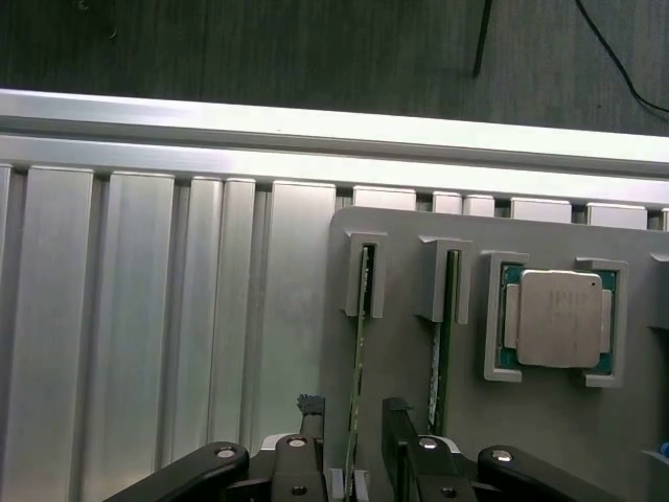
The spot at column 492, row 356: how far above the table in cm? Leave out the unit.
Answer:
2.0
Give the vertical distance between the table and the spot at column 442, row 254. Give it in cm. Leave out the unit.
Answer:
2.9
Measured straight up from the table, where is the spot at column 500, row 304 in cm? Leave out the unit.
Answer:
1.9
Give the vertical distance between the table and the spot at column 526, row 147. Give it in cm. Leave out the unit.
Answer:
0.0
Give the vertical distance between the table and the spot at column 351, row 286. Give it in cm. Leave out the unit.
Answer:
2.3
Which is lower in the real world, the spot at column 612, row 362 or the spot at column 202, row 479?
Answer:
spot at column 612, row 362
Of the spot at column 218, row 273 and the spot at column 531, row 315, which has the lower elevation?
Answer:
spot at column 218, row 273
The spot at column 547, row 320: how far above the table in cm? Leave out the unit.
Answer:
2.3
